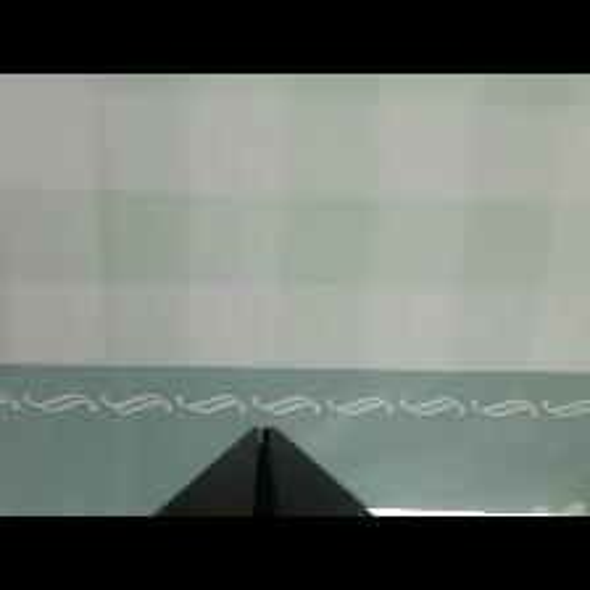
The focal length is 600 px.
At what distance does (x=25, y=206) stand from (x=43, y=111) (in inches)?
1.63

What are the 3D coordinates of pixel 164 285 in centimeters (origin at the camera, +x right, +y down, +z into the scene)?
(-4.3, -2.0, 28.2)

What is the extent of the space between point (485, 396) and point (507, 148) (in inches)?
4.80

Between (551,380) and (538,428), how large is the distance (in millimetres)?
27

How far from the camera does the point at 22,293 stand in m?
0.28

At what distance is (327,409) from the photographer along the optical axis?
1.007 ft

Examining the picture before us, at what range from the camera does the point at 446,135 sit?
26.9 centimetres

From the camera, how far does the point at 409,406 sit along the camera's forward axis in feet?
1.01

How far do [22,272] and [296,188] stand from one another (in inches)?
5.13

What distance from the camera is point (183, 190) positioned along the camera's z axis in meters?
0.27

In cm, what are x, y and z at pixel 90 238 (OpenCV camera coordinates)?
(-7.5, -4.1, 27.3)

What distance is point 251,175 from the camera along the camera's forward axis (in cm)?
26.9

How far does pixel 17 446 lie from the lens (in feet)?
0.99

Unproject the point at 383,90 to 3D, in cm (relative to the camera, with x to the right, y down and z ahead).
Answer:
(5.5, -10.2, 26.1)

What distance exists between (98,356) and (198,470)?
0.08 meters

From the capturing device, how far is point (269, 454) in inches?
6.70

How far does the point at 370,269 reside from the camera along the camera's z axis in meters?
0.29

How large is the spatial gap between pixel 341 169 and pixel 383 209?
2.7cm
